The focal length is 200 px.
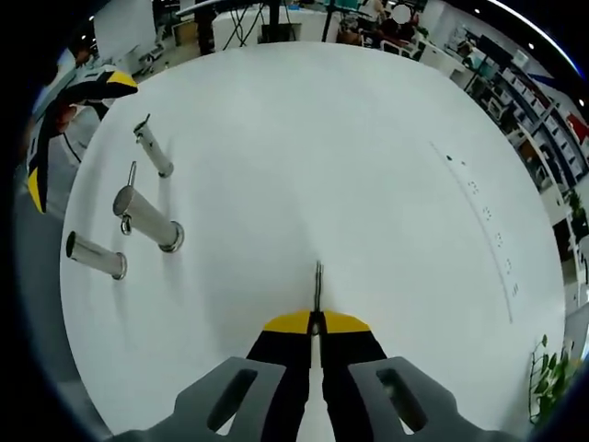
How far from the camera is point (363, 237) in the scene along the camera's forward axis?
0.490ft

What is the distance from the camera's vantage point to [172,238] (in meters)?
0.121

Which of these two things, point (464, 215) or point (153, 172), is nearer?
point (153, 172)

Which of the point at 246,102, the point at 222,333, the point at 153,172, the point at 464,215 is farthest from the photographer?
the point at 246,102

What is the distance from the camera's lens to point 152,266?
0.388 feet

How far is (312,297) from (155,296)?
0.123m

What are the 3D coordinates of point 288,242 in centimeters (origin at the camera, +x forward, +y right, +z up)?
(14.1, -1.4, -1.3)

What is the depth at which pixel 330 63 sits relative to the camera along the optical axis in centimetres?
28.9

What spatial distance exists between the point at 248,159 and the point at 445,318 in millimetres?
233

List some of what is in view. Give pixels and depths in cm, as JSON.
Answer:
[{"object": "cotter pin", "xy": [317, 279], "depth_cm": 13.3}, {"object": "white bench", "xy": [304, 138], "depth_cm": 18.4}]

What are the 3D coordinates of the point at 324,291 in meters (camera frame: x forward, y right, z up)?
(0.130, 0.012, -0.046)

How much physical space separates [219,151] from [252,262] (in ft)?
0.377

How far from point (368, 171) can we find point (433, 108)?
28.6cm

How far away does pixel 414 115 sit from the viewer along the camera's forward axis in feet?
0.797

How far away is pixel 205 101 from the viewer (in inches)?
7.94

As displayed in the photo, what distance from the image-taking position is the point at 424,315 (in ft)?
0.421

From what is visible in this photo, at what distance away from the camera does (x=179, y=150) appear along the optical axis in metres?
0.164

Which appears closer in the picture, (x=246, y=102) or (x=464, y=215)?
(x=464, y=215)
